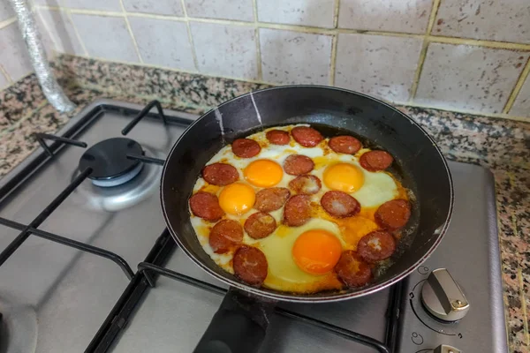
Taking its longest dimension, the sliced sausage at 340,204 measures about 41 mm.
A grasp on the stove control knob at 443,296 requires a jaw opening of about 45 mm.
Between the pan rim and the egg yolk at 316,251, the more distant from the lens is the egg yolk.
